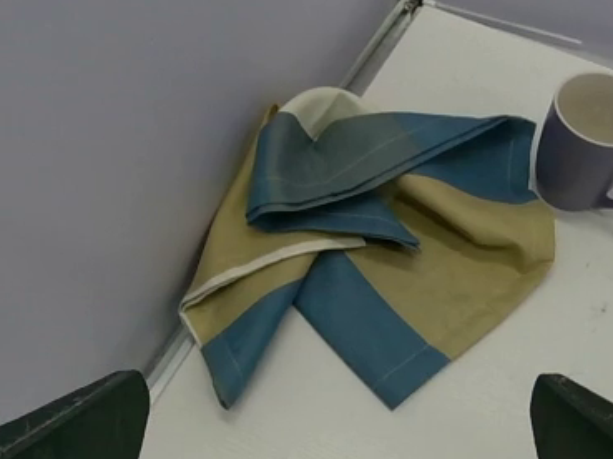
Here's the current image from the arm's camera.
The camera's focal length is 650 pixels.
Scanning sideways across the image, starting from which edge, left or right, would the mug turn up sooner?

right

If someone wants the gripper to touch the mug, which way, right or left, should they move it in the camera's view?

right

